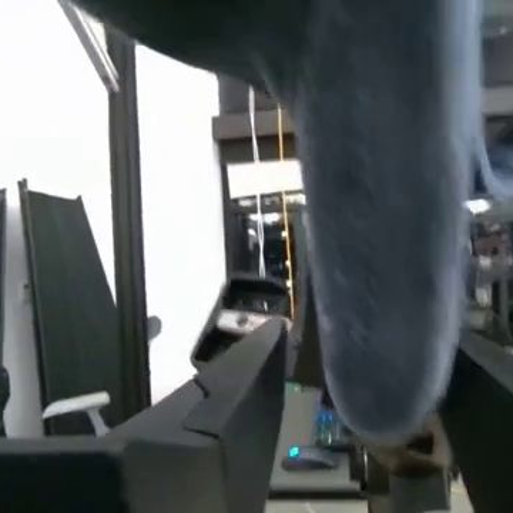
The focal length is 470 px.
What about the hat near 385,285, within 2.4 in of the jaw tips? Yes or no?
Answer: Yes
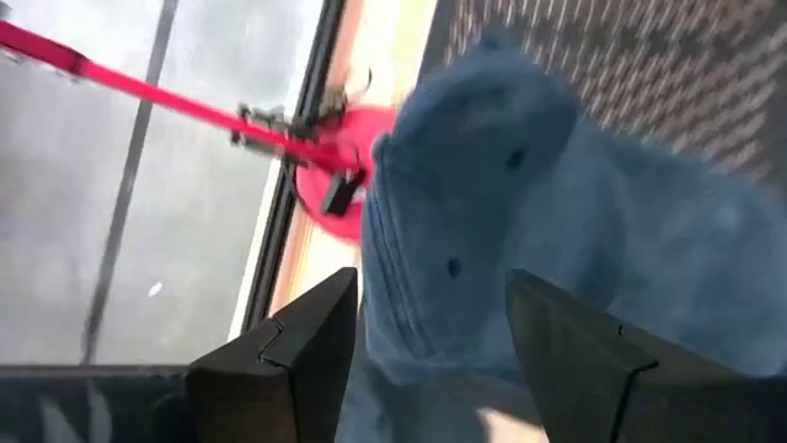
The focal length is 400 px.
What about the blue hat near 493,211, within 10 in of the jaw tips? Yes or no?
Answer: Yes
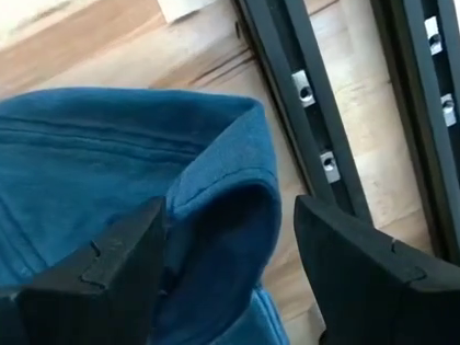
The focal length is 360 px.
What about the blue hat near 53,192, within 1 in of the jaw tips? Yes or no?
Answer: No
